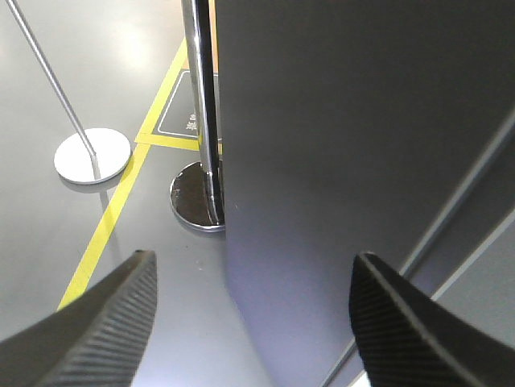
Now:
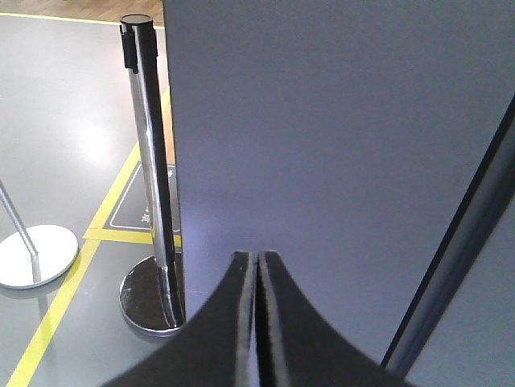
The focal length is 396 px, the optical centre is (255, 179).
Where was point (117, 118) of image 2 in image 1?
[159, 21]
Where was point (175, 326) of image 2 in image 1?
[218, 224]
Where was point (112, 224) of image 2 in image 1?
[160, 130]
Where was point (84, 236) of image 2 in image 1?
[136, 140]
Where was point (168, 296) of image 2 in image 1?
[212, 198]
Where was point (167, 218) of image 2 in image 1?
[212, 127]
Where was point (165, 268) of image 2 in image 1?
[210, 173]
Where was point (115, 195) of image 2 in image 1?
[161, 102]
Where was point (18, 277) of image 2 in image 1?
[81, 174]
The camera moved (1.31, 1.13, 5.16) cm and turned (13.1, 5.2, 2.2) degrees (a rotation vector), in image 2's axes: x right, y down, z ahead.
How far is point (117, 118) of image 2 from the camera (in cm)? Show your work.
Same point in image 1: (159, 21)
Lens distortion: small
Without the rotation = (159, 21) rotated by (-13.1, -5.2, -2.2) degrees = (123, 120)
Parallax in x = 123 - 117 = 6 px, too small to triangulate
Estimated depth: about 222.2 cm
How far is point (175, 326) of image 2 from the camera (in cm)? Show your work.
Same point in image 1: (218, 224)
Lens distortion: small
Without the rotation = (218, 224) rotated by (-13.1, -5.2, -2.2) degrees = (182, 323)
Parallax in x = 182 - 175 = 7 px, too small to triangulate
Estimated depth: about 118.0 cm
